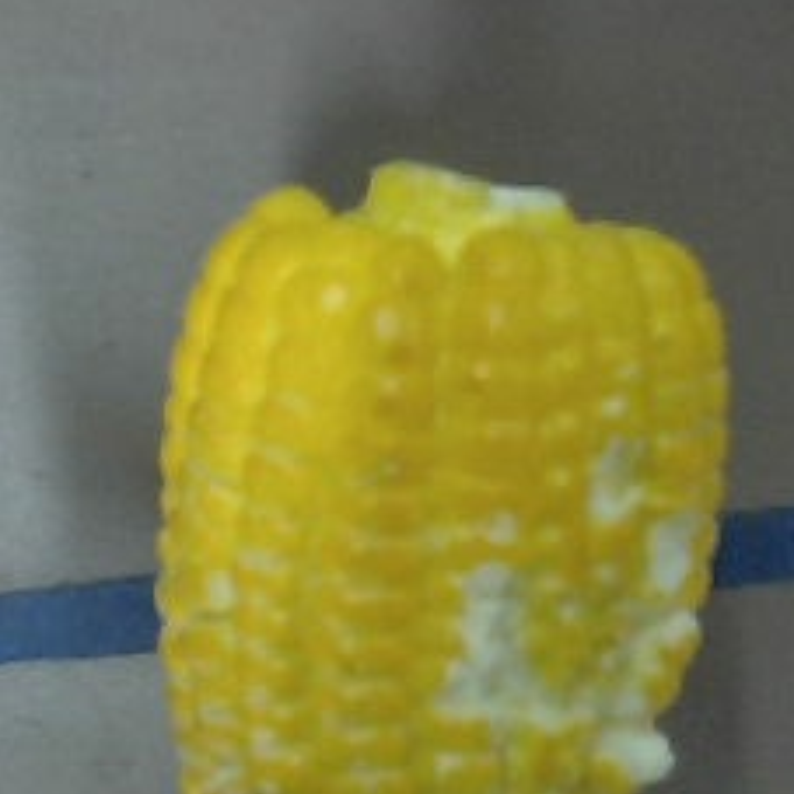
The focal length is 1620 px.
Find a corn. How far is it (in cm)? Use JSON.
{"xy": [449, 407], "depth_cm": 12.8}
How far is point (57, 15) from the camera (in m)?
0.202
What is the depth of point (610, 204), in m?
0.206
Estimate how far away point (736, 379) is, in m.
0.209
